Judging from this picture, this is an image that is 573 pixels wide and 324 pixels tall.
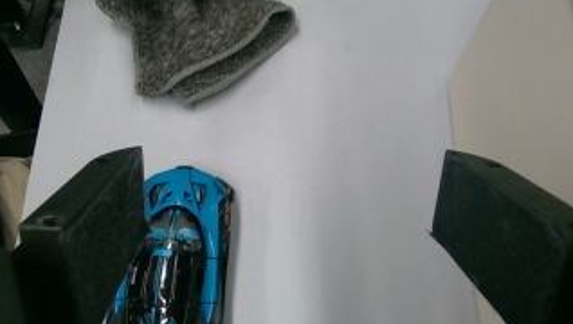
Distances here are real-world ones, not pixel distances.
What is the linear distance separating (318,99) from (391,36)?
0.282 ft

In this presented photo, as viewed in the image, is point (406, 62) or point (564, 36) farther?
point (406, 62)

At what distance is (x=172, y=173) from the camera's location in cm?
25.9

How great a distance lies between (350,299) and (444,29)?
226 millimetres

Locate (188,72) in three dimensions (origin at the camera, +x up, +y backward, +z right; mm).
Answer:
(64, -272, -70)

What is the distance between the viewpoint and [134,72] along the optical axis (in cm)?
31.3

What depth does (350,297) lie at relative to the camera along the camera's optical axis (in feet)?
0.803

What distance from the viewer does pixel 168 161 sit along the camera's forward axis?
281mm

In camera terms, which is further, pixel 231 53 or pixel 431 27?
pixel 431 27

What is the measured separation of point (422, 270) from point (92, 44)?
0.315 meters

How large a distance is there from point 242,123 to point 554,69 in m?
0.192

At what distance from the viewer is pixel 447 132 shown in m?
0.288

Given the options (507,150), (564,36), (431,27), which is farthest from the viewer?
(431,27)

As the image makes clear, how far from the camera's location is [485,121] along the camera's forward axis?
0.738ft

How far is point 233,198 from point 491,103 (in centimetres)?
16.3

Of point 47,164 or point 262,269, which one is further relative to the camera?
point 47,164

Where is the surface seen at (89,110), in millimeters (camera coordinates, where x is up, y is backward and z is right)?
(41, -299, -158)

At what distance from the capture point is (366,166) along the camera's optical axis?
0.278m

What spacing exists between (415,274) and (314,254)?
0.062m

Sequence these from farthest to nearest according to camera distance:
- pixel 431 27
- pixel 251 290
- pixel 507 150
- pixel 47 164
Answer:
pixel 431 27, pixel 47 164, pixel 251 290, pixel 507 150

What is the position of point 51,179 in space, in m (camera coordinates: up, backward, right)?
(-0.013, -0.277, -0.175)

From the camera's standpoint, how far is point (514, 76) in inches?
7.57

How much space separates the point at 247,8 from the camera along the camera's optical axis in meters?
0.305
